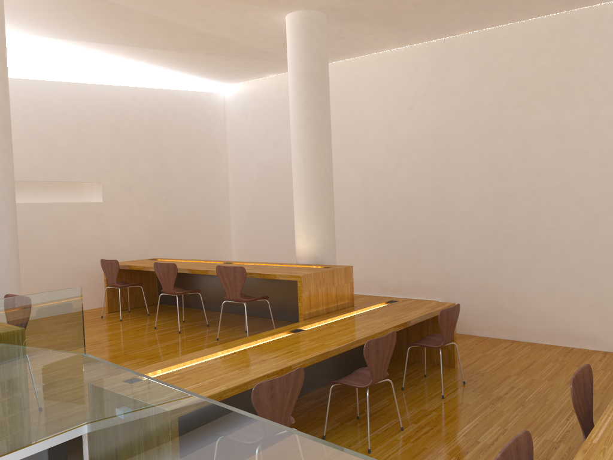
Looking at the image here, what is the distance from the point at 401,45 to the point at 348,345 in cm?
427

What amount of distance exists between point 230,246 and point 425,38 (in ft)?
14.5

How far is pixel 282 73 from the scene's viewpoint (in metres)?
7.83

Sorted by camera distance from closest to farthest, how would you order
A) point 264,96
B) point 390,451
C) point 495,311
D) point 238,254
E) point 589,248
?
point 390,451 < point 589,248 < point 495,311 < point 264,96 < point 238,254

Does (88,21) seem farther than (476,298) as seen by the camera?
No

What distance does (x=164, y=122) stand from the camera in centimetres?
776

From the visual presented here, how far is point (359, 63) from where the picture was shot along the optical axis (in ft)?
22.9

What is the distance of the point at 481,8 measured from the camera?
17.5 feet

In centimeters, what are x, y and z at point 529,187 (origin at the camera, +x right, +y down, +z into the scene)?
(239, -45, 568)

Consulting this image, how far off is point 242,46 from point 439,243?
134 inches

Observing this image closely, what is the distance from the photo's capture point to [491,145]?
5921 mm

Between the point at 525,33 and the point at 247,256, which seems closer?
the point at 525,33

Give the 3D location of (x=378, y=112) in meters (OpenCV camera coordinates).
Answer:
(0.92, -1.51, 6.83)

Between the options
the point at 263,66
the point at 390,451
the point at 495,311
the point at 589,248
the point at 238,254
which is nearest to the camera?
the point at 390,451

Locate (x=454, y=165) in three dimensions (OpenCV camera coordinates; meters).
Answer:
(1.73, -0.75, 6.21)

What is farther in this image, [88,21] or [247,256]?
[247,256]

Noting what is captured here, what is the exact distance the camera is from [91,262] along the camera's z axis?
22.6 ft

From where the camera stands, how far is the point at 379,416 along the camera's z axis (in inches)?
153

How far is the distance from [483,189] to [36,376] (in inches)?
191

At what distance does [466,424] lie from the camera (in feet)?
12.0

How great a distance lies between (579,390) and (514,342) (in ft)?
11.2

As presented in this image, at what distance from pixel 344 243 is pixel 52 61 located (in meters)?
4.39

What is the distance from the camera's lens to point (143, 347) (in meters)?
4.72
